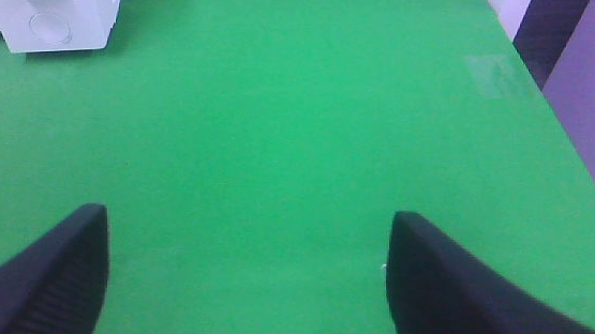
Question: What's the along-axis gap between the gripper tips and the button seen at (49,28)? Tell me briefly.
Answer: Still 38.9 cm.

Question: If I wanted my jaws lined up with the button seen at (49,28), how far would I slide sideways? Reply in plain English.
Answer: 17.8 cm left to line up with the button seen at (49,28).

